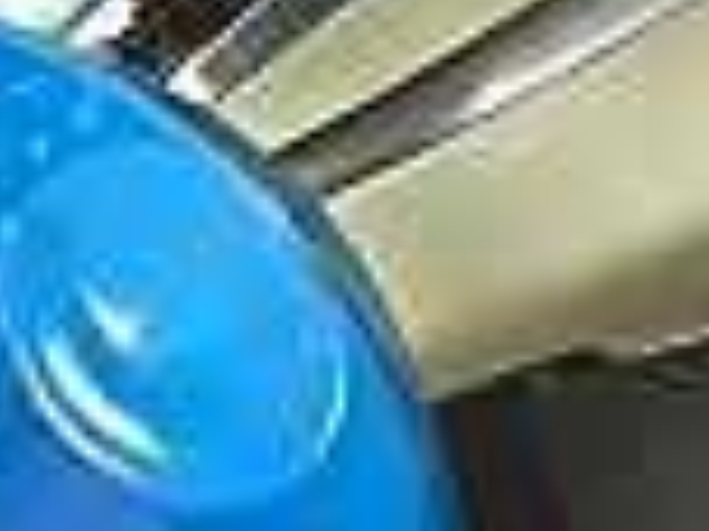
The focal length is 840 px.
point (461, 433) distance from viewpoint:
71 centimeters.
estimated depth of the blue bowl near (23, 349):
22 centimeters.
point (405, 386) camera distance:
12 centimeters.
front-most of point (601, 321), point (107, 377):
Point (107, 377).
